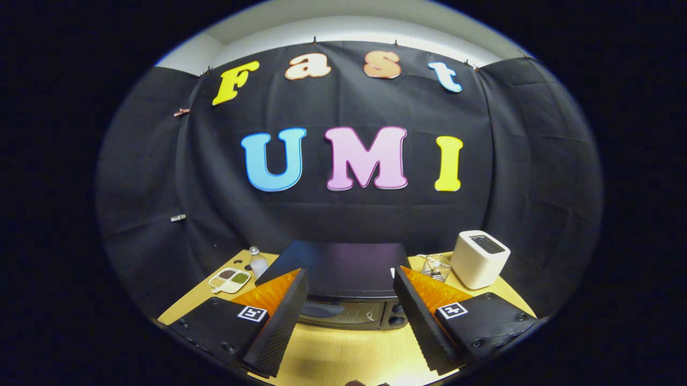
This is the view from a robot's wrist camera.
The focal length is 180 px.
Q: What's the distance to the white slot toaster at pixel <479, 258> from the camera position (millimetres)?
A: Approx. 398 mm.
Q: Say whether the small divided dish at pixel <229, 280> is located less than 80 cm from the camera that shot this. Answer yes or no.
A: Yes.
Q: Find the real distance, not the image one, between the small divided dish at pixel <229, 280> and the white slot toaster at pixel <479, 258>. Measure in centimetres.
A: Approx. 86.6 cm.
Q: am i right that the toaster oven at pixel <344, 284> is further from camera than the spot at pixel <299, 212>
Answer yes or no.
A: No.
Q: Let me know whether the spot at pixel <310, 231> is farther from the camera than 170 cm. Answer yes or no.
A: No.
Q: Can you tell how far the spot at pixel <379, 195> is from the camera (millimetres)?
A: Approx. 782 mm.
